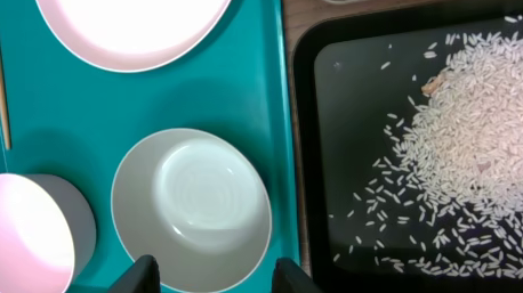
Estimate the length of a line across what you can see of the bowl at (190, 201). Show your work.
Physical size ≈ 12.4 cm
Opposite edges: (126, 156), (258, 264)
Size in the image = √((258 − 126)² + (264 − 156)²) = 171 px
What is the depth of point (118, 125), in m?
0.323
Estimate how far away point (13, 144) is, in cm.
36.6
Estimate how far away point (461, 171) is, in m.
0.239
